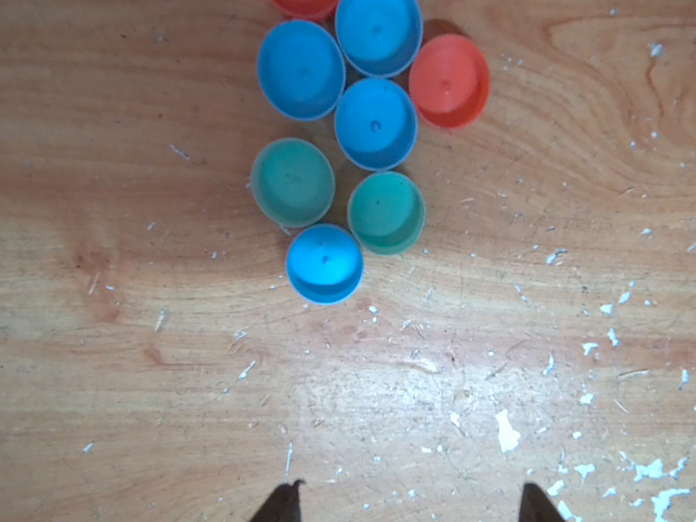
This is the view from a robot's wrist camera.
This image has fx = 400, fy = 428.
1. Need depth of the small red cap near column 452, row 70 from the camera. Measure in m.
Around 0.131 m
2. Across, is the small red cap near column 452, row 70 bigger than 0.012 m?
Yep
